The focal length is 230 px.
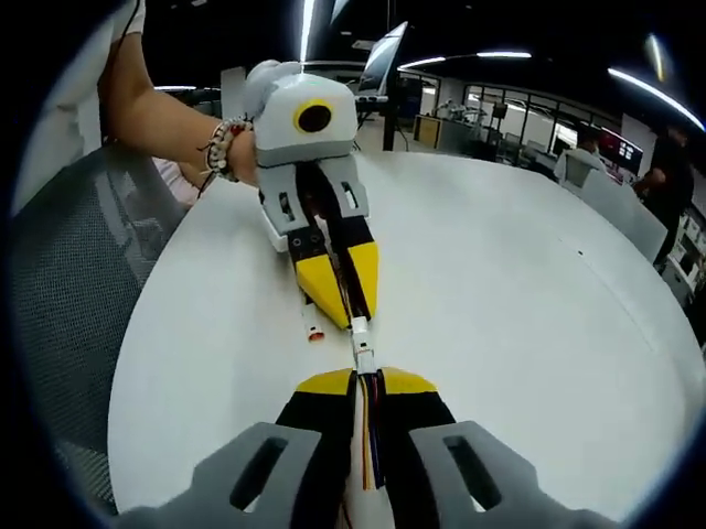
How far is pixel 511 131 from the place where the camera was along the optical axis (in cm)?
359.7

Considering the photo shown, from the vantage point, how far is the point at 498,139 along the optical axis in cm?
352.2

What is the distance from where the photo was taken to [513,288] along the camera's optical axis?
191 mm

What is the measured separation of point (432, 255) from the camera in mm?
222

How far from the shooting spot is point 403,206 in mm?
303

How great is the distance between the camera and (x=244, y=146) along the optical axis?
17.6 cm

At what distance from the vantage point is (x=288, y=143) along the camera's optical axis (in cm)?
13.9

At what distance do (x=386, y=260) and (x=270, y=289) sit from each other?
4.11 inches

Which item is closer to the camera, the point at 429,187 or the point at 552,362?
the point at 552,362

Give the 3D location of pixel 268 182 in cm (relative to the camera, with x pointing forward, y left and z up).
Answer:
(15.5, 6.9, 6.4)

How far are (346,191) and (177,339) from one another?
17.8 centimetres

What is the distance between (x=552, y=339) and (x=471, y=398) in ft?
0.336

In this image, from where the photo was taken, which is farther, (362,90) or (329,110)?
(362,90)

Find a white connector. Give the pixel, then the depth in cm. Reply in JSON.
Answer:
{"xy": [362, 353], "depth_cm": 13.2}

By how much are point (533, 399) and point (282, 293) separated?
0.667 ft

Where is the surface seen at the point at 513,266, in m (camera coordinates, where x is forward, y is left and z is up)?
(0.217, -0.167, 0.003)

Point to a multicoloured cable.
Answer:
[371,441]

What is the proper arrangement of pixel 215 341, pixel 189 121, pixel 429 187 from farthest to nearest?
pixel 429 187
pixel 189 121
pixel 215 341

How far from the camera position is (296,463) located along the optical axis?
43mm
